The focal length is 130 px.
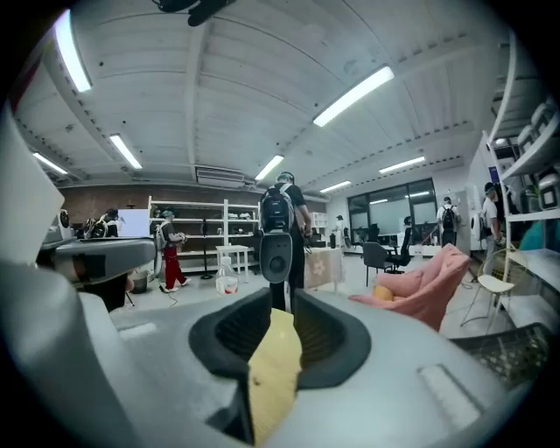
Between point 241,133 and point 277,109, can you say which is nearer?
point 277,109

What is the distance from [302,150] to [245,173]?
1.83 metres

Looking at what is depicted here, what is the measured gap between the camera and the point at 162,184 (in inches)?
116.85

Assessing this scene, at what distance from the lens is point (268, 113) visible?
173.0 cm

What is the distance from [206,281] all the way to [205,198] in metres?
2.37

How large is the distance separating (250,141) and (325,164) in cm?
208.5

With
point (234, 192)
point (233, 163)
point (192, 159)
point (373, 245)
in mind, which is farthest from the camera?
point (234, 192)

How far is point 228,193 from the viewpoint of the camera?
13.053 feet

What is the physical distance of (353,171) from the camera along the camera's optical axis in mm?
3651

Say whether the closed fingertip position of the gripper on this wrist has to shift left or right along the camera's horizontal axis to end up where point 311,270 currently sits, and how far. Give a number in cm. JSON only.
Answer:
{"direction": "right", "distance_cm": 35.4}

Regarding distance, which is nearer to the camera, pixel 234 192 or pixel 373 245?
pixel 373 245

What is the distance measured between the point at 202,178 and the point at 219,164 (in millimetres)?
589

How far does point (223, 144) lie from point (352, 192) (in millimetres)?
4991

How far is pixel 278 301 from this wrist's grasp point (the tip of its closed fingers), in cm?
142.8

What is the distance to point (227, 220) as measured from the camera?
3455 mm

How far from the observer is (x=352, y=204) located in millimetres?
5352

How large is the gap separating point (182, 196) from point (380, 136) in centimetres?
519.7

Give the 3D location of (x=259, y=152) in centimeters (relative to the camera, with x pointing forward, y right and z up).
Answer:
(278.6, -51.9, 162.8)

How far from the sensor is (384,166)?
3168 millimetres

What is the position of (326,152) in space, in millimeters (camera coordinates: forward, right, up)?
(2868, 1074, 1713)

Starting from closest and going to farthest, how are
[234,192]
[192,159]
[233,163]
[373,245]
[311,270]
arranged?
1. [311,270]
2. [373,245]
3. [192,159]
4. [233,163]
5. [234,192]

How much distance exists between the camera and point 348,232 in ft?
17.48

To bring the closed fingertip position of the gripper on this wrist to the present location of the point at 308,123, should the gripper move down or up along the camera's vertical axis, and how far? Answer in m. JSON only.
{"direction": "up", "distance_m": 1.821}

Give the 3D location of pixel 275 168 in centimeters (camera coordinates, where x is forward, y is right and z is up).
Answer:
(355.3, -19.6, 156.1)

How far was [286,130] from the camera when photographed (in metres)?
2.16

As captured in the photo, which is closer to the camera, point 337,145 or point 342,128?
point 342,128

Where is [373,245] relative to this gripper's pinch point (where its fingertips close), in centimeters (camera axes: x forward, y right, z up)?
(176.2, 147.0, -29.5)
